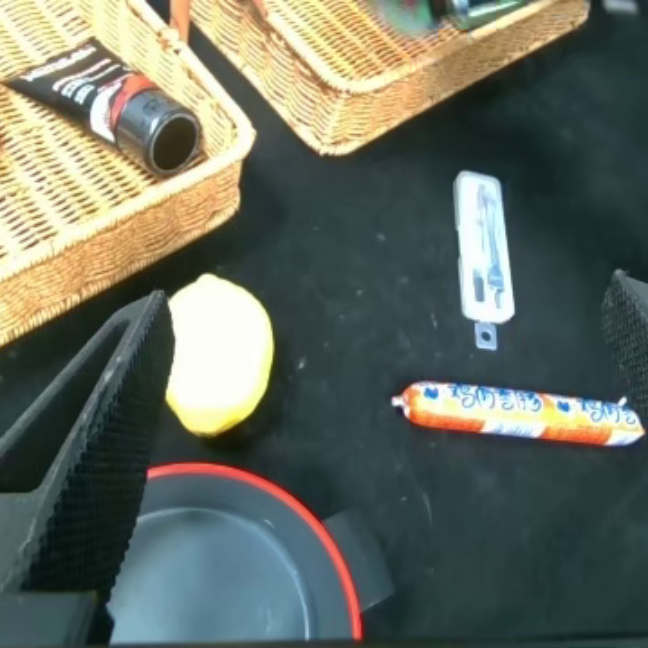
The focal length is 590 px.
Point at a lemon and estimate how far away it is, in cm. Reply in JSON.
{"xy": [221, 367], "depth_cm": 29.9}
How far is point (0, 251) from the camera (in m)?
0.339
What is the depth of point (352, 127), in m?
0.431
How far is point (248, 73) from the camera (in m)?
0.452
